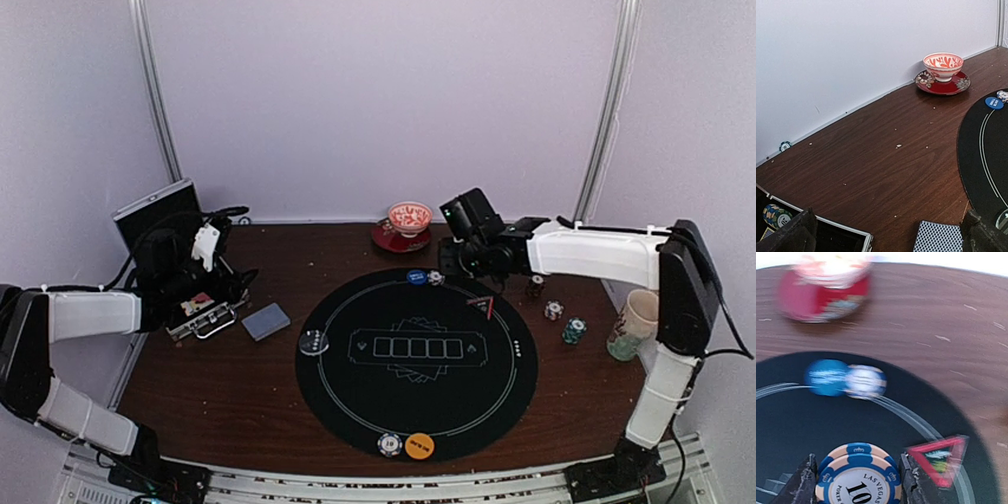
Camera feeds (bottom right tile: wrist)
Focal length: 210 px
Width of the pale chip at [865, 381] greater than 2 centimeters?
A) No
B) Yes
B) Yes
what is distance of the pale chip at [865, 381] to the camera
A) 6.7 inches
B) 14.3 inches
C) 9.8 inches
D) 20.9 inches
C) 9.8 inches
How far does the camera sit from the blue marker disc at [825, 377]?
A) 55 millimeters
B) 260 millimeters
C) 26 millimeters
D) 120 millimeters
B) 260 millimeters
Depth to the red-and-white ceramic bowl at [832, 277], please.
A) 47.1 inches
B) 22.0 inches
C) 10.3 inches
C) 10.3 inches
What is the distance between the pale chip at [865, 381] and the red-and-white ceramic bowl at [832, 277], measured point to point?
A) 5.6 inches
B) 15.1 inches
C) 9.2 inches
A) 5.6 inches
